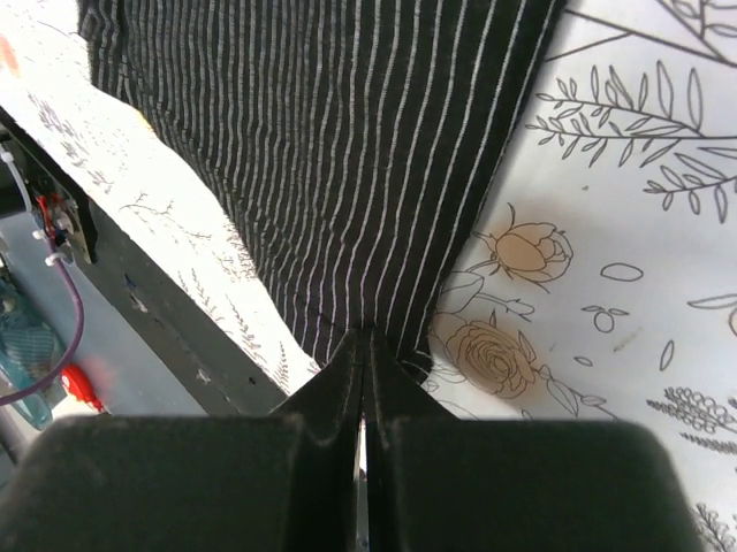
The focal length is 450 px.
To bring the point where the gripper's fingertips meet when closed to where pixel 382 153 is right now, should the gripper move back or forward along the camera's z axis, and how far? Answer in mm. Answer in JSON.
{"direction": "back", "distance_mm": 27}

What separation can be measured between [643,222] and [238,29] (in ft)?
0.408

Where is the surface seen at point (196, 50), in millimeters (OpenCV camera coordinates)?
(-59, -79, 152)

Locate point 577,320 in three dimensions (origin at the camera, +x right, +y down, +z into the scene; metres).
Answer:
(0.052, 0.010, 0.112)

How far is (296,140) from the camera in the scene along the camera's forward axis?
0.460 feet

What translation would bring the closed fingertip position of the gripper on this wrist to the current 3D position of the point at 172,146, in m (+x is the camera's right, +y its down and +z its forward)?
(-0.079, -0.074, 0.035)

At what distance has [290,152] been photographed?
14.4 centimetres

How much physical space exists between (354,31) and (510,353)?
96 millimetres

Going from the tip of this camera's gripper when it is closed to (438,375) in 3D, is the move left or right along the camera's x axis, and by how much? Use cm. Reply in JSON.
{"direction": "right", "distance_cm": 2.5}

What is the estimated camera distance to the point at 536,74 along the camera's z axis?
0.307 feet

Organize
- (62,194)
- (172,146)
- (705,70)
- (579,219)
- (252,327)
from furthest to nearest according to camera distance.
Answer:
(62,194), (252,327), (172,146), (579,219), (705,70)

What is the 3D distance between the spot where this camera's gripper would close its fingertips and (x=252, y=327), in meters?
0.101

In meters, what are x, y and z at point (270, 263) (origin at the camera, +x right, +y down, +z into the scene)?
(-0.038, -0.007, 0.173)

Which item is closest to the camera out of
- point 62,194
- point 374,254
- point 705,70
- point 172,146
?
point 705,70

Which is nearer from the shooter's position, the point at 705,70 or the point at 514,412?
the point at 705,70

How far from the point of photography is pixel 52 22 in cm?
23.1

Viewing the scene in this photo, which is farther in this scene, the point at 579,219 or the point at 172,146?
the point at 172,146

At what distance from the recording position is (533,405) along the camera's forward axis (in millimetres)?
132

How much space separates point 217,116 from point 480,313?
113 mm

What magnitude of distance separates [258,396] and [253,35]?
19.7 centimetres

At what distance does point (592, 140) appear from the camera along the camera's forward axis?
0.092m

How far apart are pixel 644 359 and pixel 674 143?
1.95 inches

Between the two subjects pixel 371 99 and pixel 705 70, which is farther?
pixel 371 99

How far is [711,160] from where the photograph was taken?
81 millimetres

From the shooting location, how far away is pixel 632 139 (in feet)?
0.286

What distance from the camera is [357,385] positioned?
9.7 centimetres
